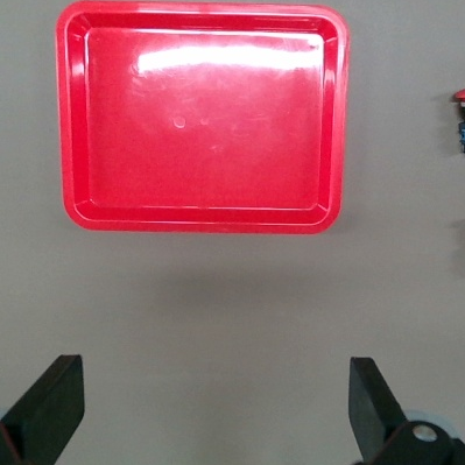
L/R of the red tray @ (202, 110) w.r.t. gripper = left
